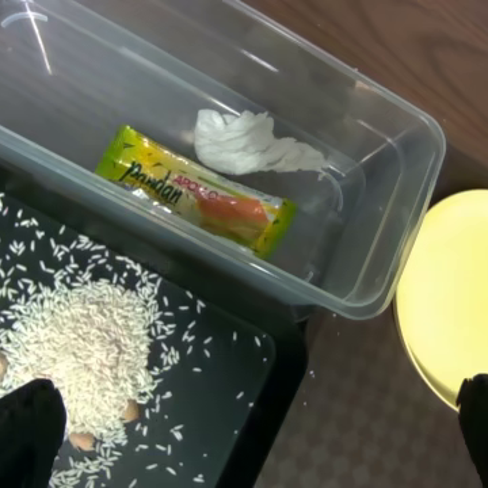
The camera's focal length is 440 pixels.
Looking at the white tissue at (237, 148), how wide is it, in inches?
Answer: 1.6 in wide.
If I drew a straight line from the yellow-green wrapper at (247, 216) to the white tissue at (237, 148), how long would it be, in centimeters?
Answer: approx 4.7 cm
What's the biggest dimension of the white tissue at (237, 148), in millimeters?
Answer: Around 84 mm long.
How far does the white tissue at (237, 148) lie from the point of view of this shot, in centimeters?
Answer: About 30.3 cm from the camera.
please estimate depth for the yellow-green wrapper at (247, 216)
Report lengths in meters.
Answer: Roughly 0.310 m from the viewpoint.
